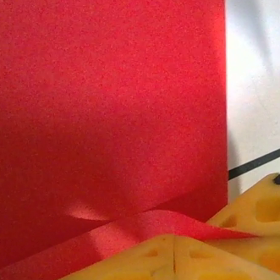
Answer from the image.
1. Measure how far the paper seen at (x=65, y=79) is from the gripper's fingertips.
55 mm
